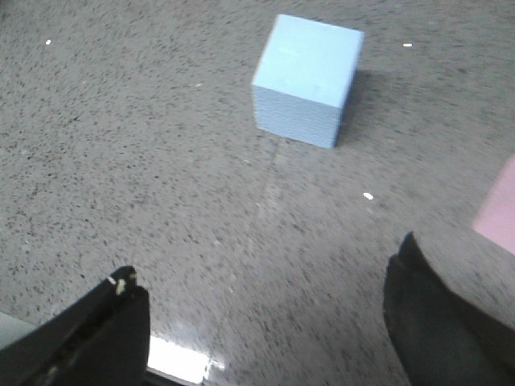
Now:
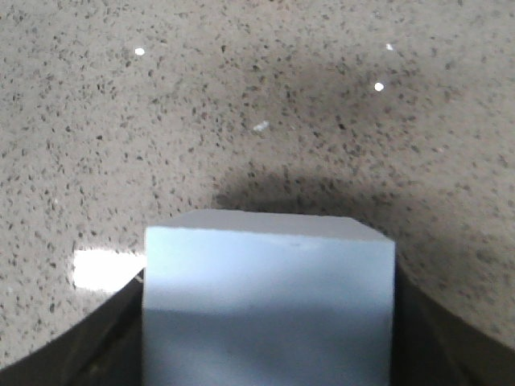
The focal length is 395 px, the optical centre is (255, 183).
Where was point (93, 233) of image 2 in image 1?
[42, 65]
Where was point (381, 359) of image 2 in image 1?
moved
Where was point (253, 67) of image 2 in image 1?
[141, 11]
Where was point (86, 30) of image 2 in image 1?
out of view
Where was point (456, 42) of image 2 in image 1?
[237, 14]
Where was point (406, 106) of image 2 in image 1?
[206, 36]
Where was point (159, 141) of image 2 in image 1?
[88, 33]
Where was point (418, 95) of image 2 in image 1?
[213, 32]
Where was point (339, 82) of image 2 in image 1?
[178, 22]
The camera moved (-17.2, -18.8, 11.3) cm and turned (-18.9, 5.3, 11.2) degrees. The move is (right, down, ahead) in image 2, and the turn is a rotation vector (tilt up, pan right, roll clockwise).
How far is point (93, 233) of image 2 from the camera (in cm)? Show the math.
Match in image 1: (42, 65)
Lens distortion: small
Without the rotation = (42, 65) rotated by (18.9, -5.3, -11.2) degrees = (-86, -50)
Parallax in y = -50 - 233 = -283 px
Pixels from centre = -50 - 183 = -233 px
Depth = (focal length * move down - pixels from centre * move ahead) / parallax = (395 * (-18.8) - (-233) * 11.3) / (-283) = (-7426 - (-2632.9)) / (-283) = -4793.1 / (-283) = 16.9 cm
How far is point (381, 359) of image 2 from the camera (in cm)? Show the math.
Match in image 1: it moved, so can't triangulate
Depth ≈ 8.8 cm
